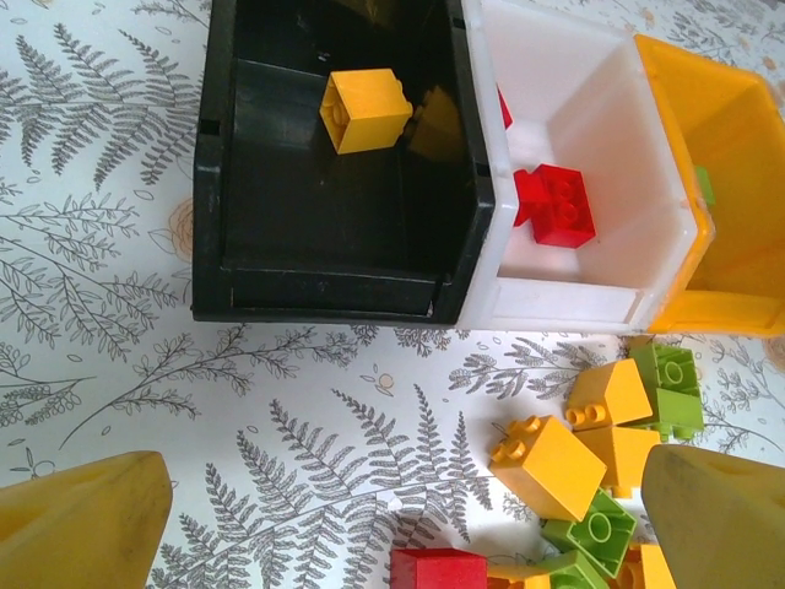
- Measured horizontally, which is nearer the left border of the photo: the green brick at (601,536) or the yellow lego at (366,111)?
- the yellow lego
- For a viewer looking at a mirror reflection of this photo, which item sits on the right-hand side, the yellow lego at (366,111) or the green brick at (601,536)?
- the yellow lego
